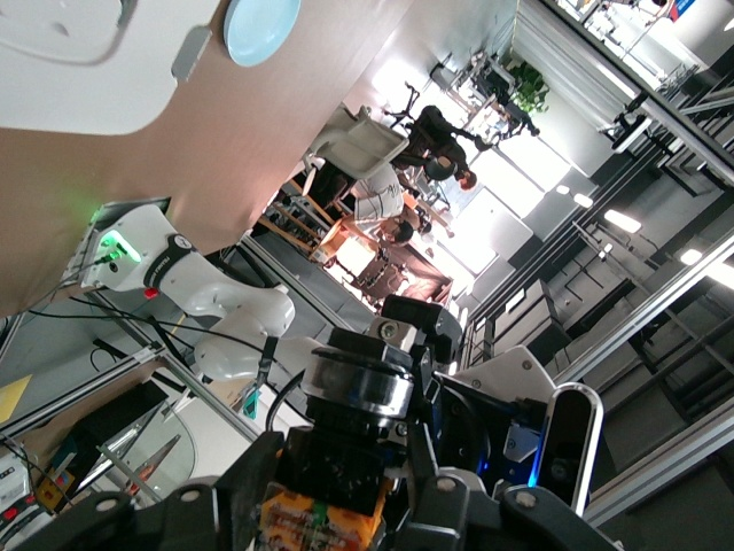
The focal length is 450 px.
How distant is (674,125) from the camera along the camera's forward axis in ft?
4.123

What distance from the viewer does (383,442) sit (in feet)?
0.472

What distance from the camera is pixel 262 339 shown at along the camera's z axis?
2.842 ft

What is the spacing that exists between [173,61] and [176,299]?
0.540 m

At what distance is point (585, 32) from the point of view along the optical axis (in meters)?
1.241

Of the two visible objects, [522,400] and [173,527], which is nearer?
[173,527]

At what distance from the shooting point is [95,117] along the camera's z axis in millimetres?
448

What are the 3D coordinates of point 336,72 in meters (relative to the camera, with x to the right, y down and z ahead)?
(-0.098, -0.601, 1.281)

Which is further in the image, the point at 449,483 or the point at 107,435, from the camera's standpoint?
the point at 107,435

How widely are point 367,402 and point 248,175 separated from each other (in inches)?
49.05

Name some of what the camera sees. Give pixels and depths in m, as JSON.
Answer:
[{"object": "switch", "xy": [322, 520], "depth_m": 0.127}]

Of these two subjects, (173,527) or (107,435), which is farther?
(107,435)

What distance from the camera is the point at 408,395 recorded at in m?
0.153

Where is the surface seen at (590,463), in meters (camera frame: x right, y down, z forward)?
(0.132, 0.110, 0.266)

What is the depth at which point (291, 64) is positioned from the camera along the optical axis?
3.404ft

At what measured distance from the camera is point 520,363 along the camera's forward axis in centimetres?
38.0

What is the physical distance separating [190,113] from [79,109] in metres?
0.459

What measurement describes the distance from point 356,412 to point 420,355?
0.413ft
